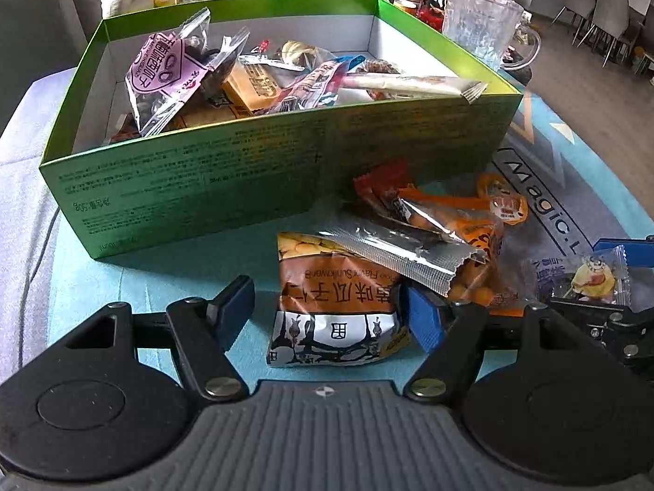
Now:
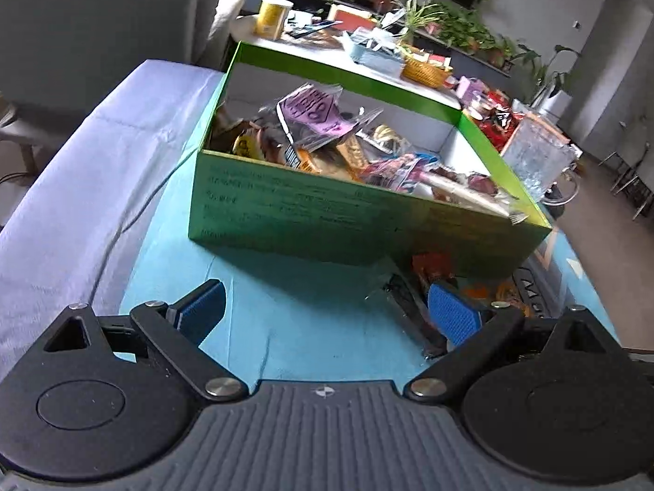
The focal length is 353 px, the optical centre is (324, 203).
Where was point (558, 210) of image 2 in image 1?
[523, 73]
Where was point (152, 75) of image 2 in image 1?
[40, 95]
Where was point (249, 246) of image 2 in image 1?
[156, 242]
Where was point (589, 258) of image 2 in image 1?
[572, 115]
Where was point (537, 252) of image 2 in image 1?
[515, 125]
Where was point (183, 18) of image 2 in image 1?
[62, 23]
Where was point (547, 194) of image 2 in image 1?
[507, 60]
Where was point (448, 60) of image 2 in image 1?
out of view
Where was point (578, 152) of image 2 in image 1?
[528, 15]
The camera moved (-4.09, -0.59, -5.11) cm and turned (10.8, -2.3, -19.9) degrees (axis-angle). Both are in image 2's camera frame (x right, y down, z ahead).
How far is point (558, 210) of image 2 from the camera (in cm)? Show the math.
In image 1: (523, 73)
Lens distortion: too large to triangulate
Estimated depth ~ 95.8 cm
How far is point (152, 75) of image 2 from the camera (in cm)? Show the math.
In image 1: (40, 95)
Lens distortion: too large to triangulate
Estimated depth ~ 34.7 cm
